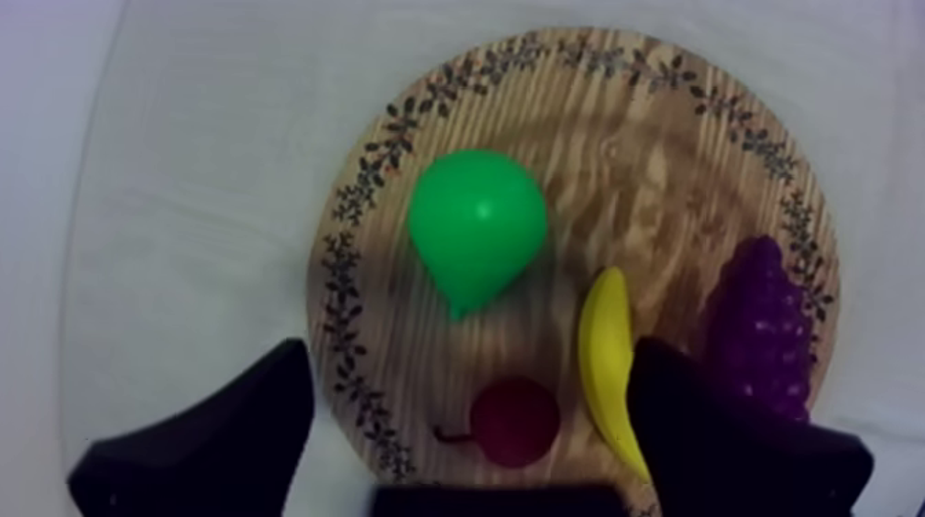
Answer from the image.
the pear est. width: 6.7 cm
less depth (the board vs the pear): the pear
lens-to-red fruit distance: 26.9 cm
